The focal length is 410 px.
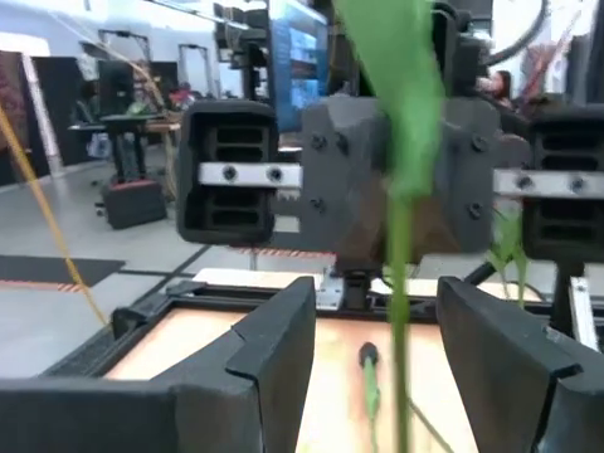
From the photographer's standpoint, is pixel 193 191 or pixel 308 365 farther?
pixel 193 191

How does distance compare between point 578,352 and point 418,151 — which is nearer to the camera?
point 578,352

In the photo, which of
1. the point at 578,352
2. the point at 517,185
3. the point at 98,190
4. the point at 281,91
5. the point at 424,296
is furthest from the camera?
the point at 98,190

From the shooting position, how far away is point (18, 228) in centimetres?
423.5

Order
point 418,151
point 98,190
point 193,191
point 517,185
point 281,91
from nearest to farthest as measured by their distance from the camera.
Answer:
point 418,151 → point 517,185 → point 193,191 → point 281,91 → point 98,190

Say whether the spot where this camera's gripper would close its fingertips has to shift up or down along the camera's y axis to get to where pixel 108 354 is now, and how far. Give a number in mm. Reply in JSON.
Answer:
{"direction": "down", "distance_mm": 184}

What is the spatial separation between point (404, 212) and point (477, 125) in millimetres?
63

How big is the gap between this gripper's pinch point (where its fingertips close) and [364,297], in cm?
65.5

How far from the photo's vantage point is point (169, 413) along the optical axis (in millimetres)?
37

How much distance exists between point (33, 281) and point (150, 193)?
1333mm

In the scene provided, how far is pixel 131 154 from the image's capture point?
442.6 cm

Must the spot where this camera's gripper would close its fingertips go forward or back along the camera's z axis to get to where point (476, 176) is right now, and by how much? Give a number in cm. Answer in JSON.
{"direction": "forward", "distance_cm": 3.3}

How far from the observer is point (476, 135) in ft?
0.462

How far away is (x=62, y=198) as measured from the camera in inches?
205.45

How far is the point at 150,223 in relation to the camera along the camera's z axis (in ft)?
13.728

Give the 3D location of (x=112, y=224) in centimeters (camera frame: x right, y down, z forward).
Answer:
(-177.1, -1.7, 403.2)

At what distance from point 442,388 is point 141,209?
397.5 centimetres

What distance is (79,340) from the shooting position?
7.708 ft

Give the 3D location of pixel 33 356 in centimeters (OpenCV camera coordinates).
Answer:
(-137.8, 67.4, 223.1)

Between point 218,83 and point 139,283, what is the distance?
359.6 centimetres

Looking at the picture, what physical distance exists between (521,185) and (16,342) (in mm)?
2831

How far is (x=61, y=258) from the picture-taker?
3.457 m

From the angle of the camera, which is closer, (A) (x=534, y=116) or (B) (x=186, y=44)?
(A) (x=534, y=116)

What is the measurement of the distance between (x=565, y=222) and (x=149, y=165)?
5293mm

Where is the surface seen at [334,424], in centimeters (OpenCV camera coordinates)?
(4.2, 25.6, 52.1)

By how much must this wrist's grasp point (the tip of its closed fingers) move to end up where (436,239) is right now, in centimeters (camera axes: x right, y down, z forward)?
(2.2, -1.6, 1.9)

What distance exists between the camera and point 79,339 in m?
2.363
